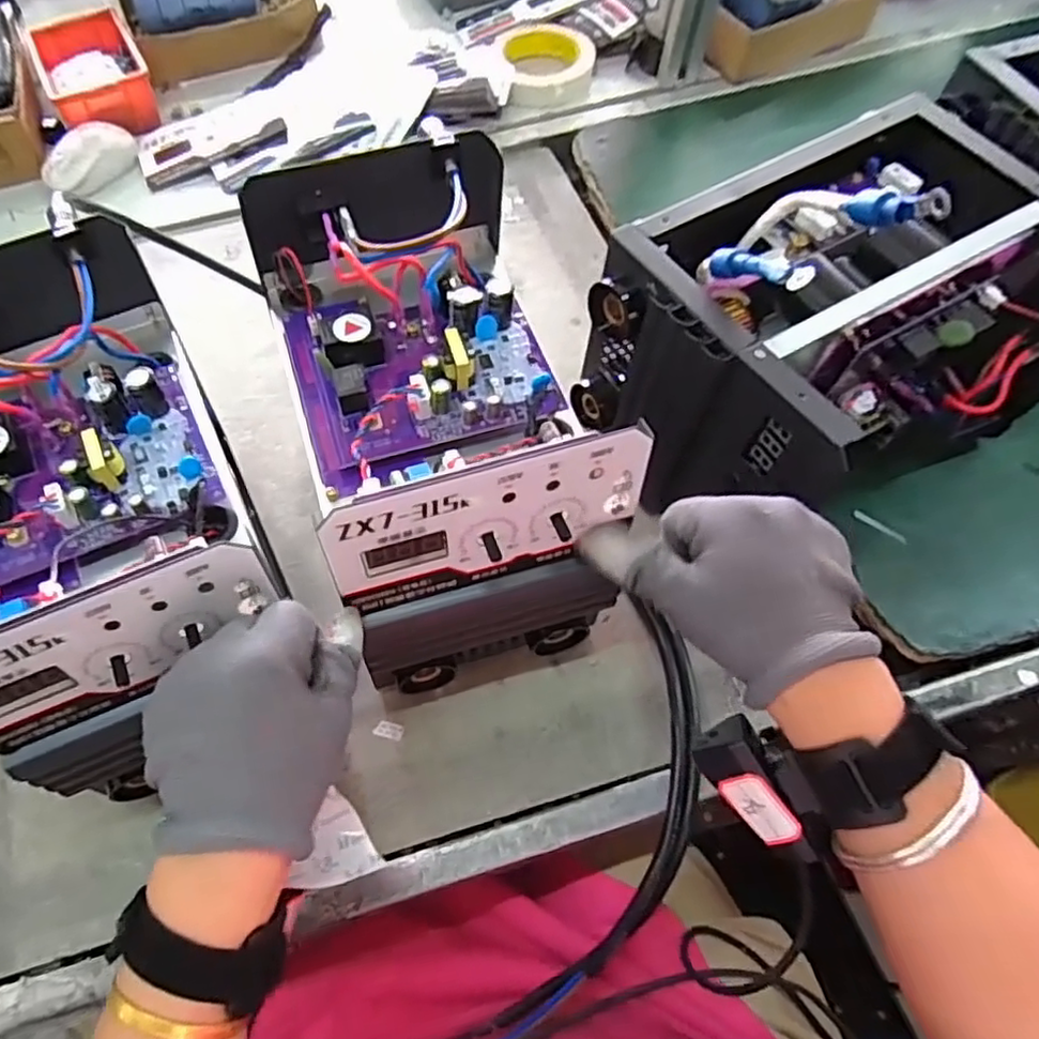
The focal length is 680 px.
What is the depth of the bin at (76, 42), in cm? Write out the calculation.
Opposite edges: (97, 9), (138, 135)
Real size ~ 13.8 cm
Apparent size = sqrt((138 - 97)**2 + (135 - 9)**2) = 133 px
Distance from the camera = focal length * real size / apparent size = 680 * 13.8 / 133 = 70.6 cm
